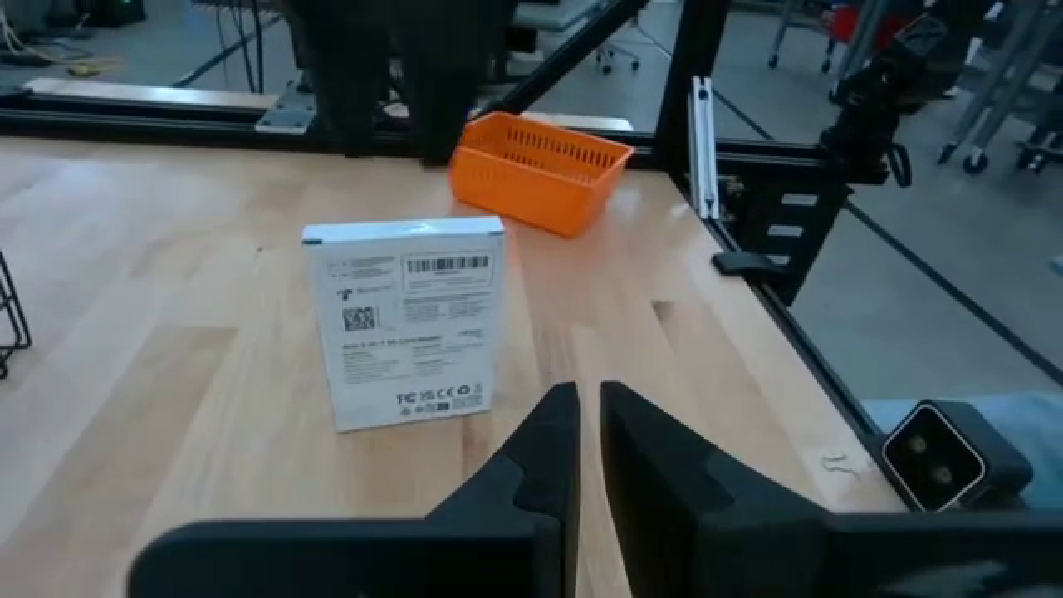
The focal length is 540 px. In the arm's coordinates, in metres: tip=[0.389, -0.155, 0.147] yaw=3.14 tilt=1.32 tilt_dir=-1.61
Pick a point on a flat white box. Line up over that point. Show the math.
Flat white box: at (407, 319)
Spot straight below the gripper: below the picture
Offset right in the picture ~ -0.060 m
Offset up in the picture ~ 0.126 m
Picture right, in the arm's axes = (cos(yaw), sin(yaw)) = (cos(3.14), sin(3.14)) = (-1.000, 0.002)
Picture up, in the arm's axes = (-sin(yaw), cos(yaw)) = (-0.002, -1.000)
Move = offset right * picture right + offset up * picture up = -0.060 * (-1.000, 0.002) + 0.126 * (-0.002, -1.000) = (0.060, -0.126) m
New position = tip + move = (0.389, -0.155) + (0.060, -0.126) = (0.449, -0.281) m
Length of the move = sqrt(0.060**2 + (-0.126)**2) = 0.140 m
Lined up before the move (within 0.02 m)? 0.140 >= 0.02, so no
